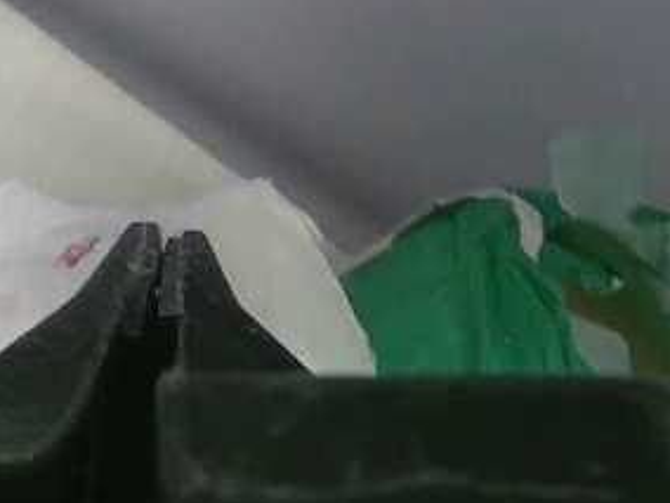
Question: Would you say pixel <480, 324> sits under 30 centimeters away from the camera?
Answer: Yes

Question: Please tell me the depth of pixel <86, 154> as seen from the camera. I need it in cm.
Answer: Approx. 31.7 centimeters

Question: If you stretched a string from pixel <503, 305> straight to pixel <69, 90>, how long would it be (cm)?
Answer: Approx. 18.5 centimeters

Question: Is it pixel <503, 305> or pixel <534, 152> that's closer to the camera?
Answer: Pixel <503, 305>

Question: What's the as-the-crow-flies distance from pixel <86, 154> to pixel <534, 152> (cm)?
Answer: Approx. 16.6 centimeters

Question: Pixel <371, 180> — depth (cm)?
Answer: Approx. 38.6 centimeters

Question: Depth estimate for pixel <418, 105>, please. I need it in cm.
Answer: Approx. 34.7 centimeters

